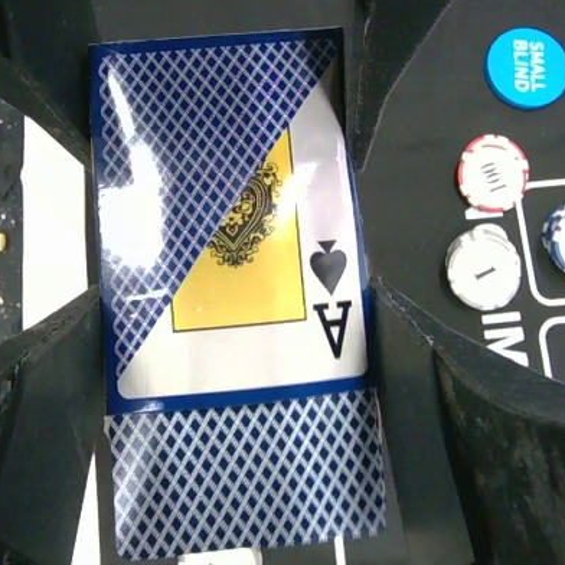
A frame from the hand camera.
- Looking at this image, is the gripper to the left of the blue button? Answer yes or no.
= Yes.
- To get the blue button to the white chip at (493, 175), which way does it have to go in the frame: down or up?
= down
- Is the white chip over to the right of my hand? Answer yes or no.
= Yes.
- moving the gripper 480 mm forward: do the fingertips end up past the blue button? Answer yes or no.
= Yes.
